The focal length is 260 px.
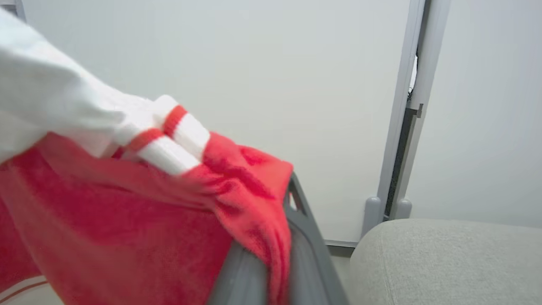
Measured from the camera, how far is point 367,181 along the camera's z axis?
27.34 inches

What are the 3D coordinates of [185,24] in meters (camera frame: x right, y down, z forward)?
(-0.204, -0.304, 0.628)

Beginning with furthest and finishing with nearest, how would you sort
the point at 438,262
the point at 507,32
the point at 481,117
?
the point at 481,117
the point at 507,32
the point at 438,262

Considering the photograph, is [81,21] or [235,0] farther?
[81,21]

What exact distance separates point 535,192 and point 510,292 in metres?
0.551

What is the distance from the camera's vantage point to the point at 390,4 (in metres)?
0.542

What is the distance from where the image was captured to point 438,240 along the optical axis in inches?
14.46

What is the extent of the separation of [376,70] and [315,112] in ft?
0.556

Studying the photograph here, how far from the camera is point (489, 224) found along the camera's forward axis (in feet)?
1.368

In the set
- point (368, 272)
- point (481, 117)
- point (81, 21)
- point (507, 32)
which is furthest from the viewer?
point (81, 21)

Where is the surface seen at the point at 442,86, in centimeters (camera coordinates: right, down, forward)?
(39.5, -15.3, 57.7)

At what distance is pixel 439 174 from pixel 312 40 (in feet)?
1.547

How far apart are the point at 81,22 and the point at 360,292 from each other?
0.869m

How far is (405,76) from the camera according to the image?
1.929ft

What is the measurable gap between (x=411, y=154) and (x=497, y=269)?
1.258 feet

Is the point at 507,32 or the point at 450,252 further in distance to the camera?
the point at 507,32

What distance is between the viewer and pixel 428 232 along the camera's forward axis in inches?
15.43

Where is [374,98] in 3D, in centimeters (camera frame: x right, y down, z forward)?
(24.8, -13.0, 61.5)

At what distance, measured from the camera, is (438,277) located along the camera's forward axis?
0.994 feet

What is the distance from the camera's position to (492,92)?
1.835 ft

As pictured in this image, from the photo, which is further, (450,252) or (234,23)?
(234,23)

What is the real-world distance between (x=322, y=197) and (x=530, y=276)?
483 mm

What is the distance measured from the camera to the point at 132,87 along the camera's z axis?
2.319 ft
